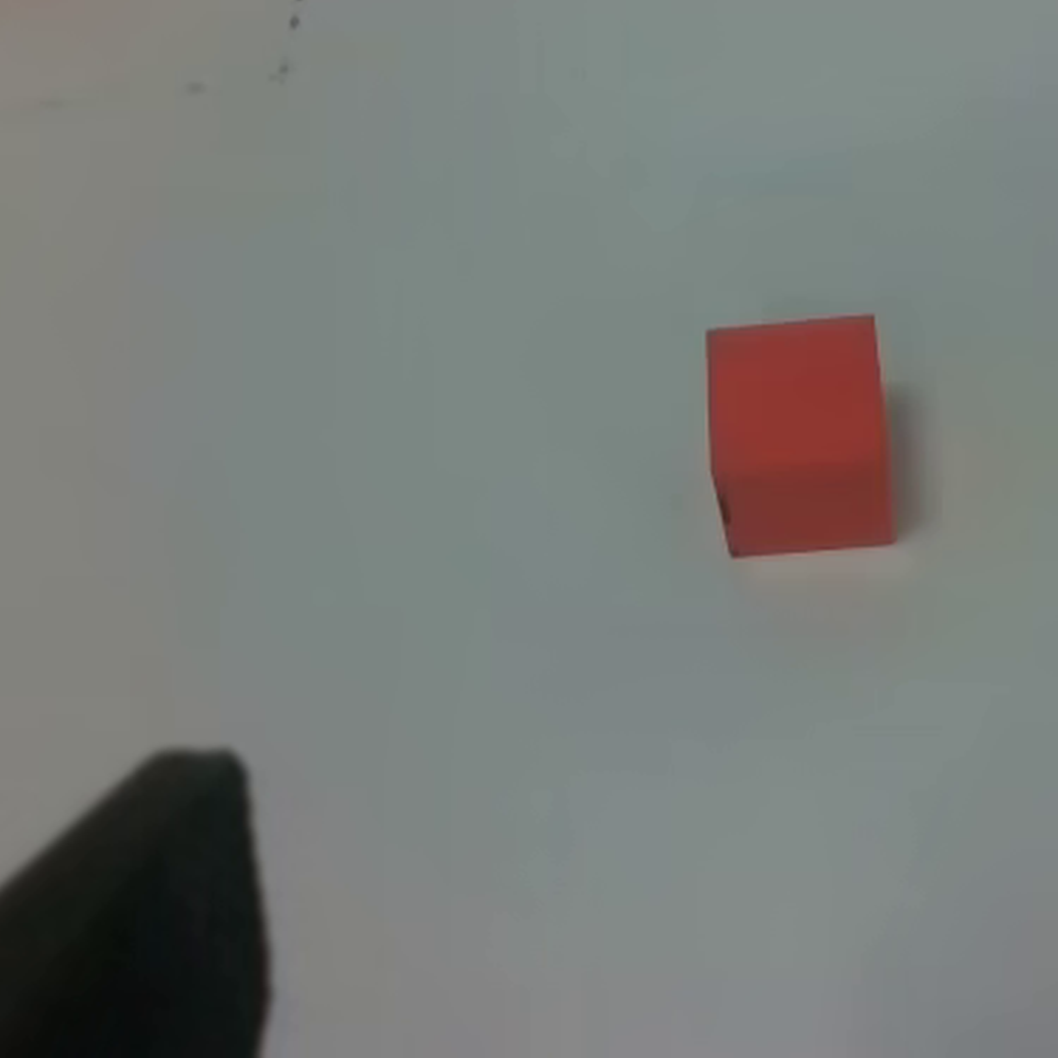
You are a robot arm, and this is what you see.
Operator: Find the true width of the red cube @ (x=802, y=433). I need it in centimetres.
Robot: ~3.9 cm
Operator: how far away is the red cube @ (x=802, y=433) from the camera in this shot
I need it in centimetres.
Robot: ~36.8 cm
